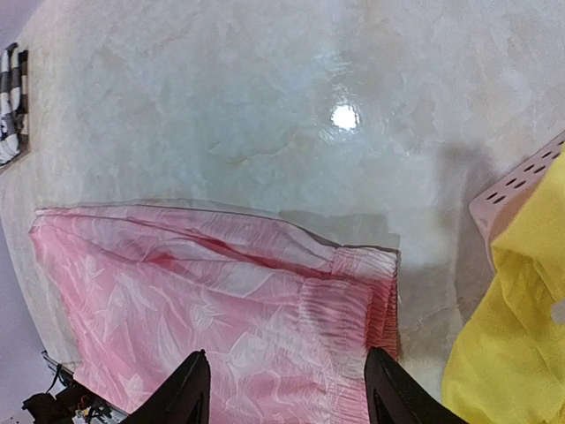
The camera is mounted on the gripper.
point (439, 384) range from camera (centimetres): 20.0
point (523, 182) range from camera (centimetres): 12.3
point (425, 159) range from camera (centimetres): 17.5
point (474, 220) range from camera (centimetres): 16.9
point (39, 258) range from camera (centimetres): 40.1
